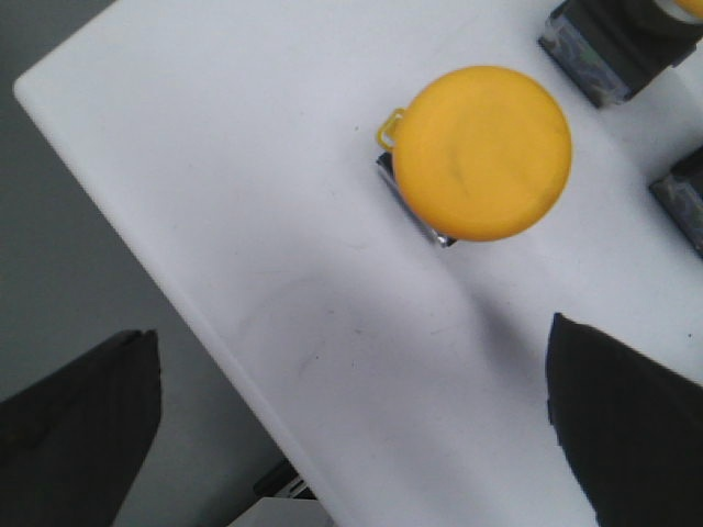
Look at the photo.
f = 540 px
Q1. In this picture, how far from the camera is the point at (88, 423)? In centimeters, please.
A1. Depth: 7.4 cm.

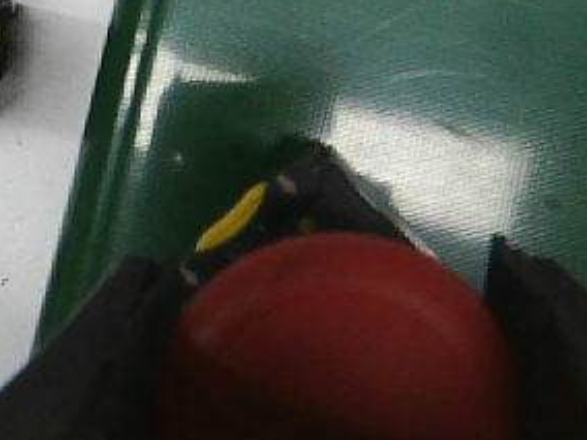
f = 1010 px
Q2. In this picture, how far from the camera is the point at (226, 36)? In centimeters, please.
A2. Depth: 18.6 cm.

